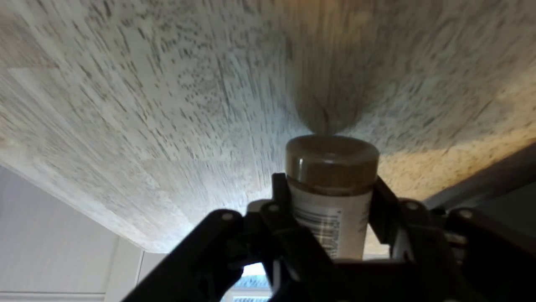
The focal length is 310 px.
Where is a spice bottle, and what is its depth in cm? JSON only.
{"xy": [331, 165], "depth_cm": 12.7}
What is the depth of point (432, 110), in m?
0.151
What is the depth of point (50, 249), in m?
1.417
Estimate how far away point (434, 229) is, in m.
0.102
